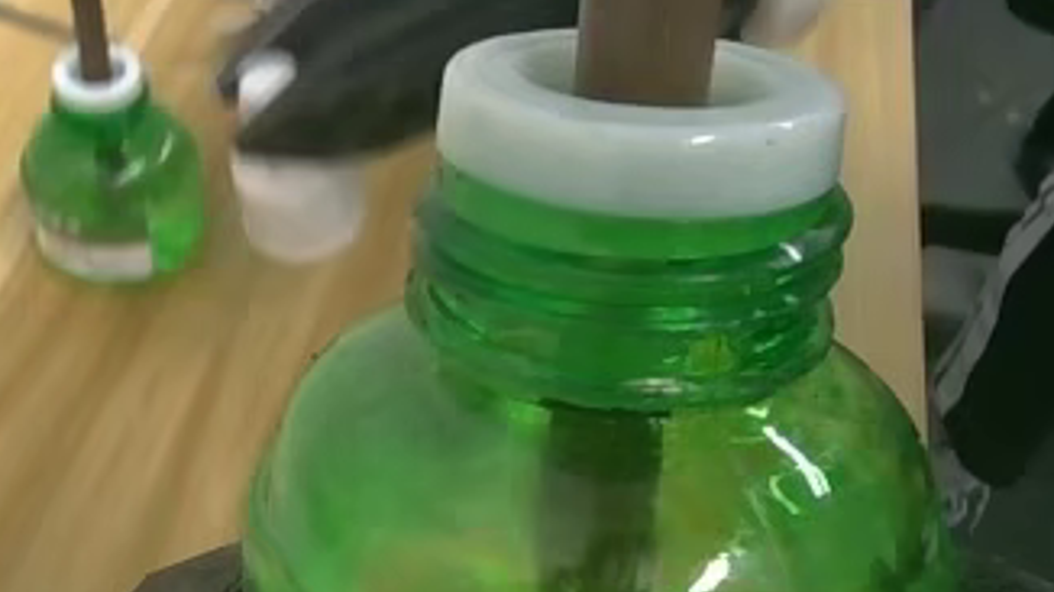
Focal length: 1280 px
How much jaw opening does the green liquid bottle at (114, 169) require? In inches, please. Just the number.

1.9

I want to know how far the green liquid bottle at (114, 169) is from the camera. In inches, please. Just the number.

12.9

